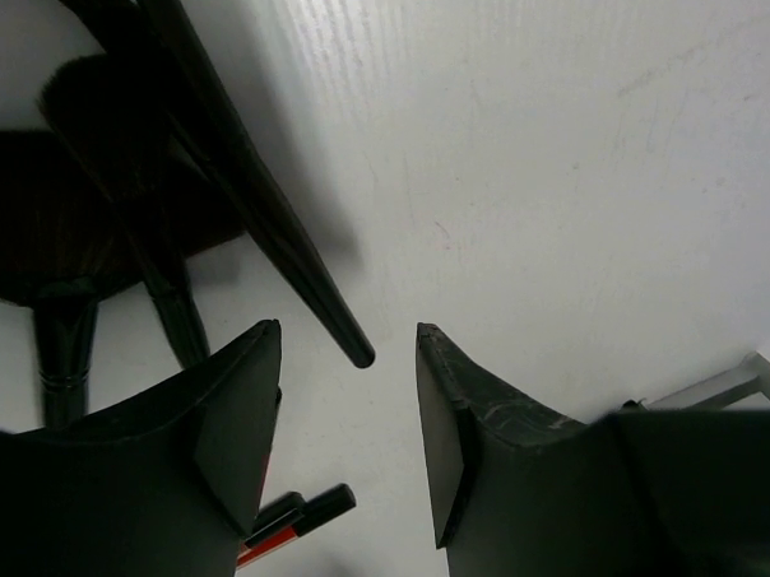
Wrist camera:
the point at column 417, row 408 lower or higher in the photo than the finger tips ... lower
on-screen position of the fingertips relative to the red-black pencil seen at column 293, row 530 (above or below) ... above
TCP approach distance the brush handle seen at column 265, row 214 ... 0.02 meters
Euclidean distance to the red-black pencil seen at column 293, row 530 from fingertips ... 0.20 meters
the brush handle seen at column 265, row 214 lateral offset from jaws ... 0.02 meters to the left
